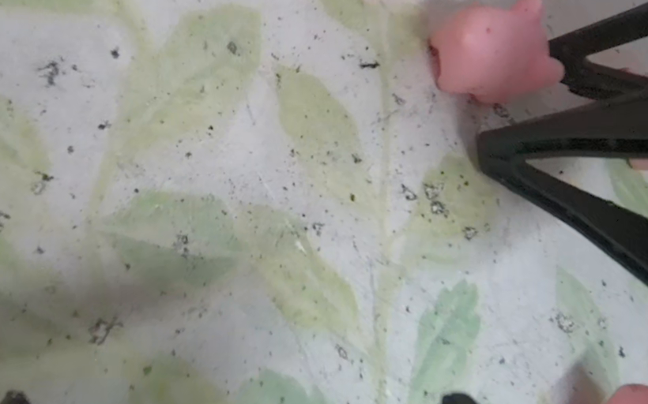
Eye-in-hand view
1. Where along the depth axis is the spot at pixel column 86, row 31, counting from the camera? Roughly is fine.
~0.12 metres
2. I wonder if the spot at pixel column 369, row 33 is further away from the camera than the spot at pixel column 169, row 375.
yes
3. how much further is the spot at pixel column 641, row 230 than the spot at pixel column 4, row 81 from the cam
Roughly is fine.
~0.07 metres
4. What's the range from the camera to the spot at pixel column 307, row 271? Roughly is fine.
~0.15 metres
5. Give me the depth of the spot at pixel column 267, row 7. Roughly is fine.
~0.16 metres
